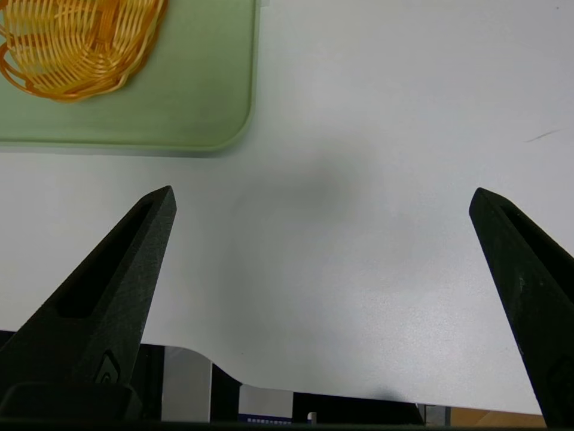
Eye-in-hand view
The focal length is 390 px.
Tell me how far into the scene the point at (x=396, y=209) sits, measured from the camera. 10.7 inches
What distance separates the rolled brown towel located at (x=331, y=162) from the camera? I don't see the rolled brown towel anywhere in the frame.
The small yellow oval basket is how far from the camera? 11.1 inches
Need depth of the green tray located at (x=189, y=90) from the camera. 11.4 inches
